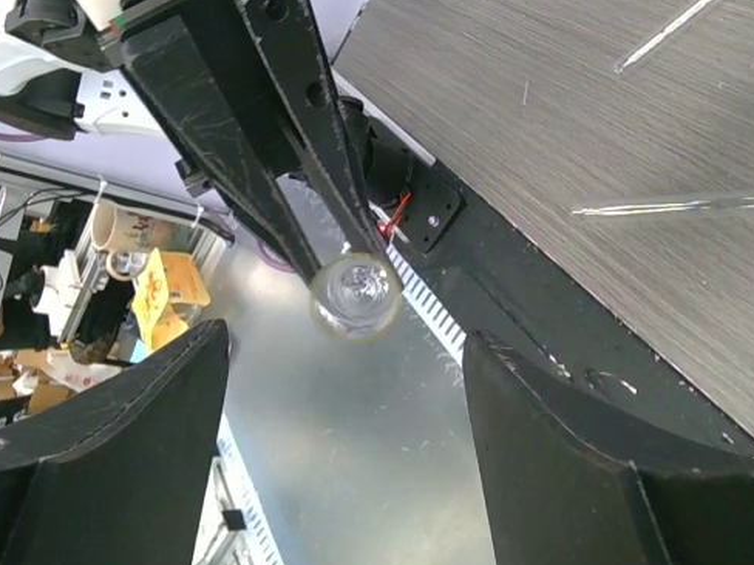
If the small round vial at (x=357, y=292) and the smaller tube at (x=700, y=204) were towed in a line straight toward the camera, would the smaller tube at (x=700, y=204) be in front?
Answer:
no
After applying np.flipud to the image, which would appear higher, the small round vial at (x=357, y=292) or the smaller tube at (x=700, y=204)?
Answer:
the small round vial
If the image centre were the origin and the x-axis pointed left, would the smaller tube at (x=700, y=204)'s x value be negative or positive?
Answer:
negative
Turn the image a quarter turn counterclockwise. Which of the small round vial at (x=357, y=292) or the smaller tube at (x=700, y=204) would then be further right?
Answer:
the small round vial
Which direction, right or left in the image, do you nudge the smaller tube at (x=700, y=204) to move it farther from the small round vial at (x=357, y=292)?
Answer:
right
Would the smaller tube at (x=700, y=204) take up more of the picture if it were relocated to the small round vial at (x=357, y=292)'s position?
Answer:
yes
